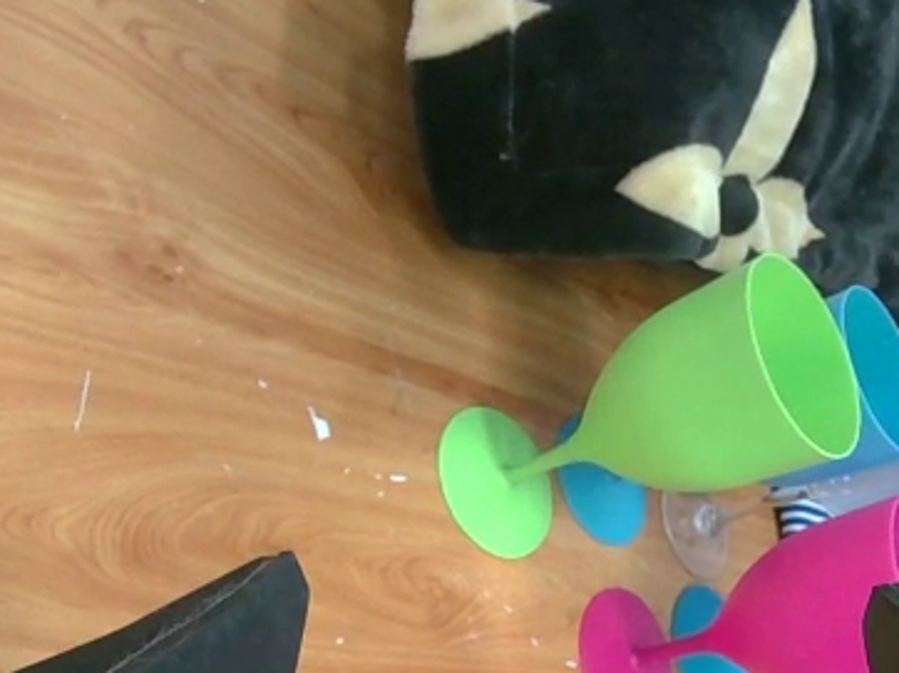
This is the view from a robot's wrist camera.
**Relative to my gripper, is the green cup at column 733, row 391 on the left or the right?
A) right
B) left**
A)

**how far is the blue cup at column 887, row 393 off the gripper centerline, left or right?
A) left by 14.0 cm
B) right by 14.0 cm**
B)

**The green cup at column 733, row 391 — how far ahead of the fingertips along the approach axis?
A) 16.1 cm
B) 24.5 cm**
A)

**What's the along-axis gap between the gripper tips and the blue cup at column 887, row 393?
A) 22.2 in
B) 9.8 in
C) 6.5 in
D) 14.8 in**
B)

